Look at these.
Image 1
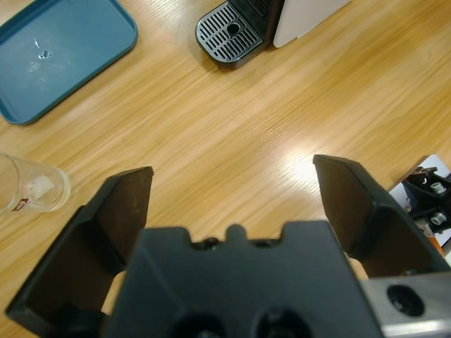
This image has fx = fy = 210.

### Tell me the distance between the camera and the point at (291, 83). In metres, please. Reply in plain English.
Estimated at 0.325 m.

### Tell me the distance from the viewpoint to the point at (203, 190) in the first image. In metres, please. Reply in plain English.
It's roughly 0.307 m from the lens.

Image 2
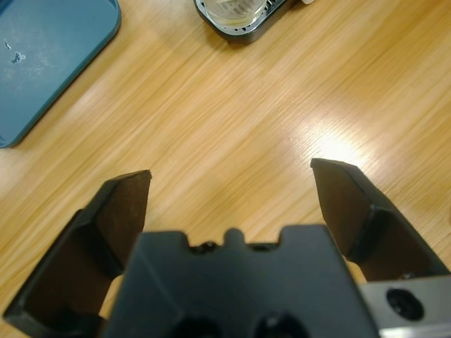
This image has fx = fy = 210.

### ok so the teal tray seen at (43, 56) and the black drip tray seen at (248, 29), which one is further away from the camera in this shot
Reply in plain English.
The teal tray, by depth.

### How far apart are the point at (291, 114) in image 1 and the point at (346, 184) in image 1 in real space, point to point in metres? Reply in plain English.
It's about 0.256 m.

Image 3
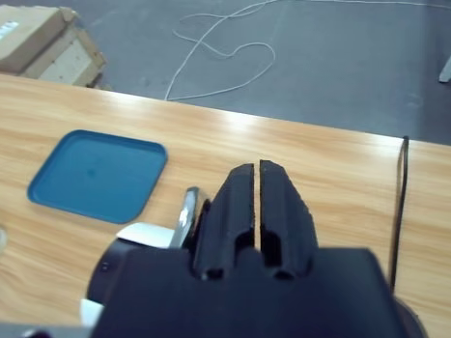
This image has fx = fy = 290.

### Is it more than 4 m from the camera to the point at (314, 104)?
No

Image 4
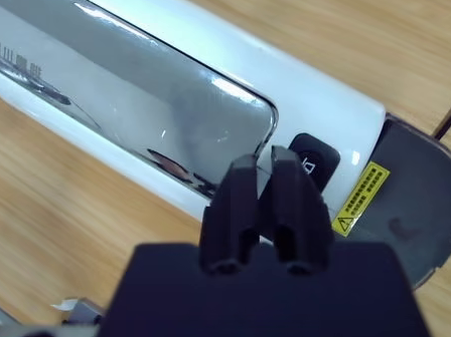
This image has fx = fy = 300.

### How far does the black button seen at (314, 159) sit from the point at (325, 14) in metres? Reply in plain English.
Around 0.259 m, point to point.

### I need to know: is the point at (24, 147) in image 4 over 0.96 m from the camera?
No

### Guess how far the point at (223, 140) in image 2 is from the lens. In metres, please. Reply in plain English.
Estimated at 0.247 m.

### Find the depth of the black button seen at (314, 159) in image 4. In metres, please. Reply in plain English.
Estimated at 0.115 m.

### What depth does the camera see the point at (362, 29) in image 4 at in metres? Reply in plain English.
0.297 m, roughly.

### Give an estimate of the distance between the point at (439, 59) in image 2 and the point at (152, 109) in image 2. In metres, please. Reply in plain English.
Around 0.339 m.

